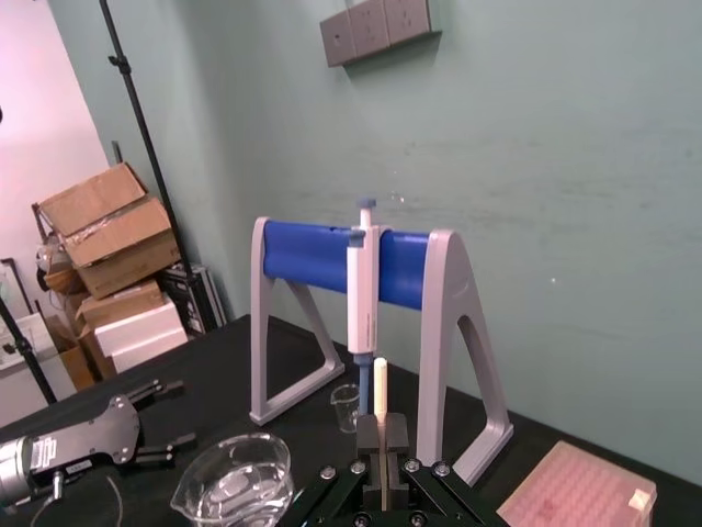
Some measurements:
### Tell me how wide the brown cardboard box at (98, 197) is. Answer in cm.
14.7

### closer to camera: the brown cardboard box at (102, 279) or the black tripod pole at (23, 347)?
black tripod pole

